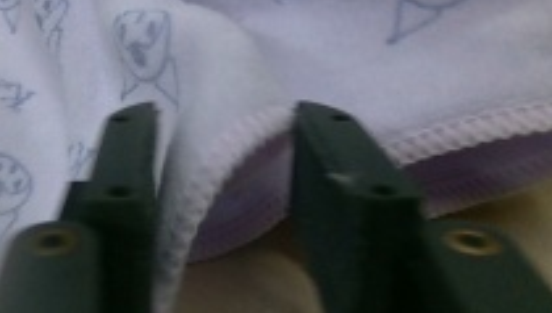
Measured from the camera, is point (490, 274) farther than point (261, 69)? Yes or no?
no
Where along the depth axis is point (550, 35), counting from the camera?
approximately 4.6 in
Camera-to-point (151, 24) range?
approximately 5.2 in
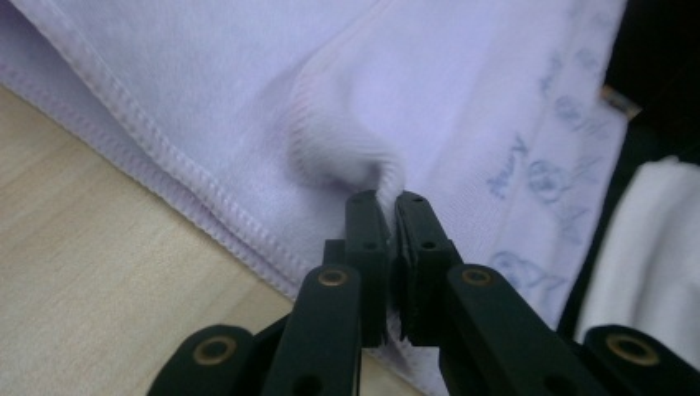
Measured from the camera, is point (586, 76) farther than point (311, 259)? Yes or no?
yes
Where along the depth axis is point (131, 307), counting from the camera?
approximately 4.2 in
Camera-to-point (197, 86) range?
approximately 4.4 in
